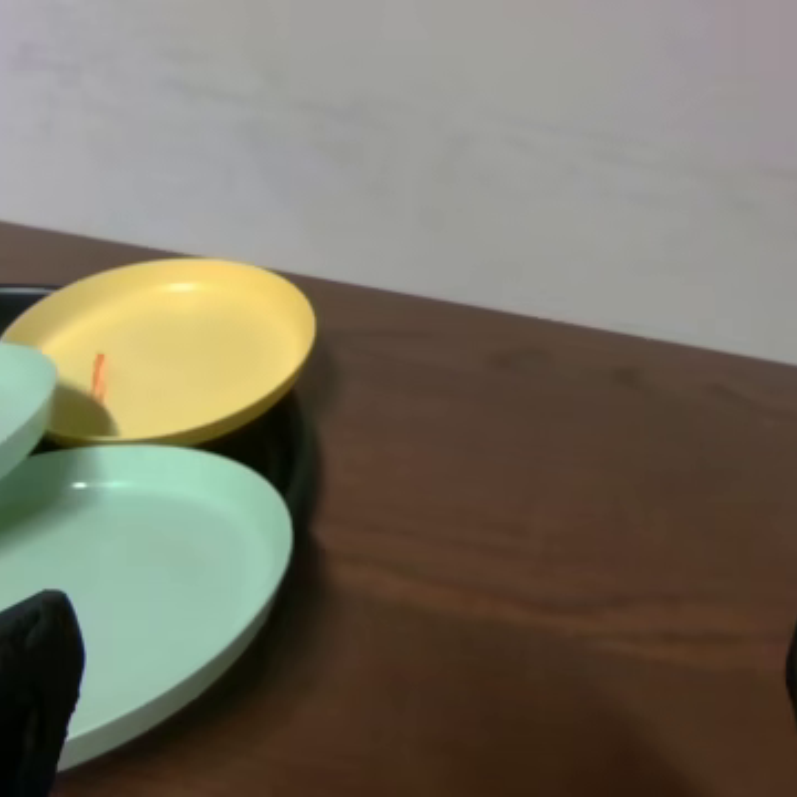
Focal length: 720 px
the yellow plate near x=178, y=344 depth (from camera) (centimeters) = 44.1
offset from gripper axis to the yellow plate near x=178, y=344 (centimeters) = left 15.4 and down 8.3
